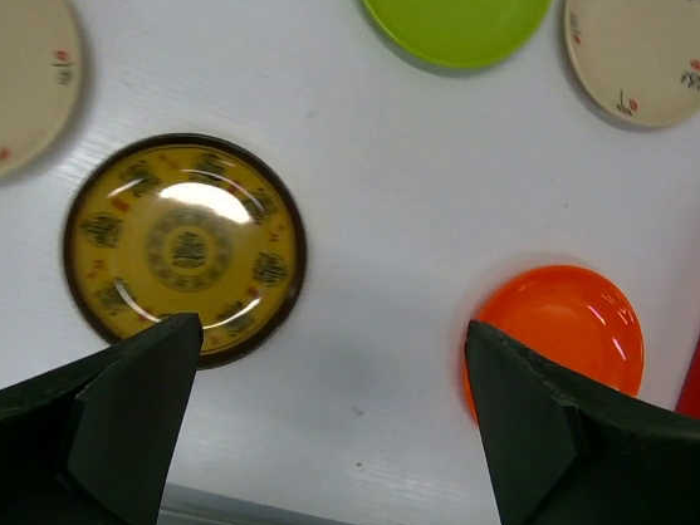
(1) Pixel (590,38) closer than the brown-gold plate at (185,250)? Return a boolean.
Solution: False
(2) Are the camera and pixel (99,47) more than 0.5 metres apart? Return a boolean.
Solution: False
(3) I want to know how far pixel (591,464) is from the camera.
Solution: The camera is separated from pixel (591,464) by 0.070 metres.
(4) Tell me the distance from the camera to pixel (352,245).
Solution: The depth of pixel (352,245) is 0.349 metres.
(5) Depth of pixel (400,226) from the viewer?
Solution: The depth at pixel (400,226) is 0.355 metres.
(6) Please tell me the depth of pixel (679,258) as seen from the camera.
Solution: The camera is separated from pixel (679,258) by 0.401 metres.
